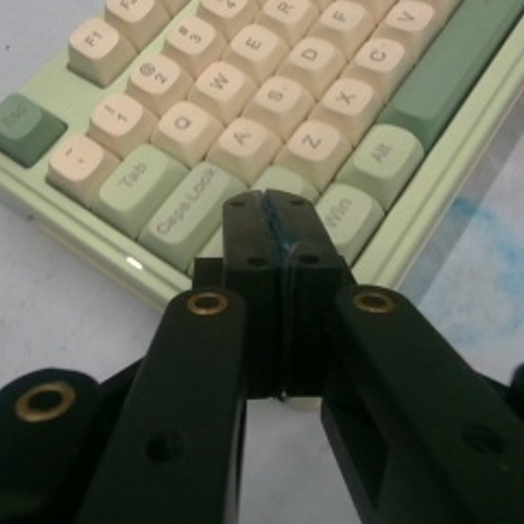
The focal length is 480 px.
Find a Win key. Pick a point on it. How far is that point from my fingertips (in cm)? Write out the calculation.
Where the fingertips would meet: at (259, 242), depth: about 10.8 cm
Win key: at (348, 215), depth: about 12.8 cm
Ahead = object depth - fingertip depth = 12.8 - 10.8 = 2.0 cm
Right of the fingertips: about 2.5 cm
Down from the fingertips: about -0.8 cm
Straight-line distance = sqrt(ahead^2 + right^2 + down^2) = sqrt(2.0^2 + 2.5^2 + (-0.8)^2) = 3.3 cm
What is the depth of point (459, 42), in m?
0.147
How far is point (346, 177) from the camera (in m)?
0.135
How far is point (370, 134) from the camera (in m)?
0.138
